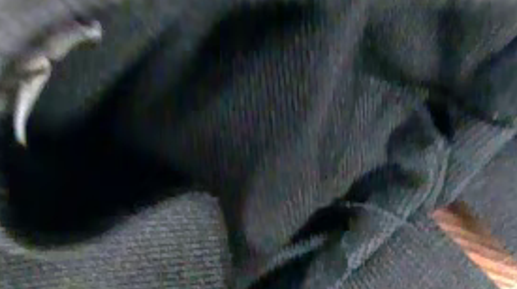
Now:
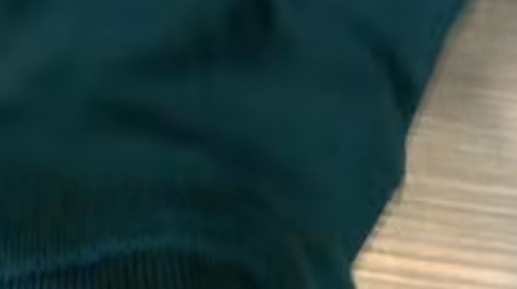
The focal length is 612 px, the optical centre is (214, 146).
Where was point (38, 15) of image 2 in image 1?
out of view
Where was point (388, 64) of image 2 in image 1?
out of view
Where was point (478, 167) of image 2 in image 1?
out of view
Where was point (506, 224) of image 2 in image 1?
out of view
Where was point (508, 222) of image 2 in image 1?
out of view
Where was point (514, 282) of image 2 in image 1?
out of view
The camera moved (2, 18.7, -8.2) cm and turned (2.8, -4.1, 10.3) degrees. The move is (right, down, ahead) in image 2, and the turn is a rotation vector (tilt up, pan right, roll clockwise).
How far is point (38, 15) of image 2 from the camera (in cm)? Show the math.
Same point in image 1: out of view, so can't triangulate
Depth ≈ 24.7 cm
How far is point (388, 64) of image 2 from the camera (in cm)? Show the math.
Same point in image 1: out of view, so can't triangulate
Depth ≈ 21.5 cm
